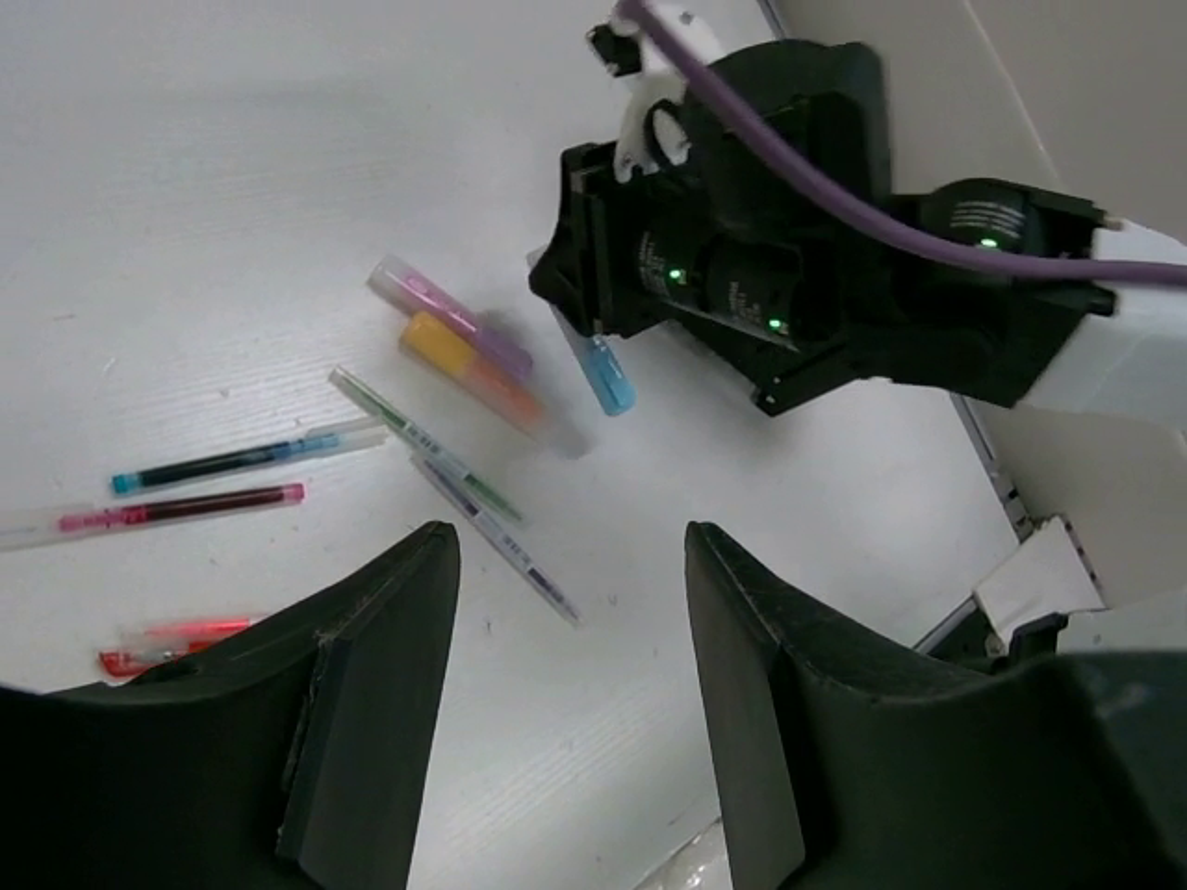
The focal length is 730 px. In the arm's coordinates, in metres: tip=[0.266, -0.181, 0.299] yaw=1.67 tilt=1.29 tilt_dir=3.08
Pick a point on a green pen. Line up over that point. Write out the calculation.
Green pen: pixel (353, 388)
Going straight down, the gripper lands at: (328, 652)
Gap right in the picture ~ -0.005 m (measured parallel to the ground, though from here the point appears right of the landing spot)
Gap up in the picture ~ 0.152 m
Picture right, in the arm's axes = (cos(yaw), sin(yaw)) = (cos(1.67), sin(1.67)) = (-0.099, 0.995)
Picture up, in the arm's axes = (-sin(yaw), cos(yaw)) = (-0.995, -0.099)
Move = gap right * picture right + gap up * picture up = -0.005 * (-0.099, 0.995) + 0.152 * (-0.995, -0.099) = (-0.151, -0.020) m
Goal = tip + move = (0.266, -0.181) + (-0.151, -0.020) = (0.115, -0.201) m
Distance to move = sqrt((-0.151)**2 + (-0.020)**2) = 0.152 m
Lined up already (within 0.02 m)? 0.152 >= 0.02, so no
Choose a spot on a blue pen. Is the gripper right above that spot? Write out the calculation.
Blue pen: pixel (360, 434)
Going straight down, the gripper lands at: (328, 652)
Gap right in the picture ~ 0.002 m
Gap up in the picture ~ 0.124 m
Picture right, in the arm's axes = (cos(yaw), sin(yaw)) = (cos(1.67), sin(1.67)) = (-0.099, 0.995)
Picture up, in the arm's axes = (-sin(yaw), cos(yaw)) = (-0.995, -0.099)
Move = gap right * picture right + gap up * picture up = 0.002 * (-0.099, 0.995) + 0.124 * (-0.995, -0.099) = (-0.124, -0.010) m
Goal = tip + move = (0.266, -0.181) + (-0.124, -0.010) = (0.142, -0.191) m
Distance to move = sqrt((-0.124)**2 + (-0.010)**2) = 0.124 m
Lined up (within 0.02 m)? 0.124 >= 0.02, so no
